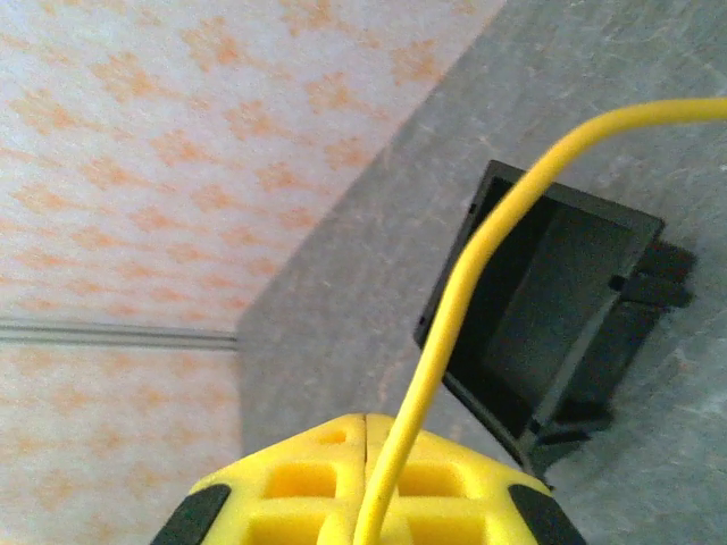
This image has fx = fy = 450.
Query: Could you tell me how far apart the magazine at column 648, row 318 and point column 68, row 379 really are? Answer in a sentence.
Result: This photo doesn't show any magazine.
